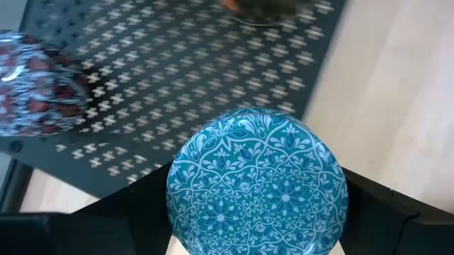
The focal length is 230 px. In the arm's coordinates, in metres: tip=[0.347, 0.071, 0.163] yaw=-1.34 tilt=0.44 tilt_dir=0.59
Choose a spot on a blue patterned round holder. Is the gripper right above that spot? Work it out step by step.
Blue patterned round holder: at (257, 185)
Where the gripper would land: (250, 170)
Gap right in the image ≈ 0.005 m
Gap up in the image ≈ -0.001 m
Image right, in the arm's axes = (cos(yaw), sin(yaw)) = (cos(-1.34), sin(-1.34)) = (0.229, -0.973)
Image up, in the arm's axes = (-sin(yaw), cos(yaw)) = (0.973, 0.229)
Move = gap right * image right + gap up * image up = 0.005 * (0.229, -0.973) + (-0.001) * (0.973, 0.229) = (0.000, -0.005) m
Target = tip + move = (0.347, 0.071) + (0.000, -0.005) = (0.347, 0.066) m
Length of the move = sqrt(0.000^2 + (-0.005)^2) = 0.005 m
Lined up (within 0.02 m)? 0.005 < 0.02, so yes
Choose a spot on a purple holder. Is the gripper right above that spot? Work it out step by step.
Purple holder: at (32, 84)
Where the gripper would land: (250, 170)
Gap right in the image ≈ -0.125 m
Gap up in the image ≈ 0.047 m
Image right, in the arm's axes = (cos(yaw), sin(yaw)) = (cos(-1.34), sin(-1.34)) = (0.229, -0.973)
Image up, in the arm's axes = (-sin(yaw), cos(yaw)) = (0.973, 0.229)
Move = gap right * image right + gap up * image up = -0.125 * (0.229, -0.973) + 0.047 * (0.973, 0.229) = (0.017, 0.132) m
Target = tip + move = (0.347, 0.071) + (0.017, 0.132) = (0.364, 0.203) m
Length of the move = sqrt(0.017^2 + 0.132^2) = 0.133 m
Lined up (within 0.02 m)? 0.133 >= 0.02, so no
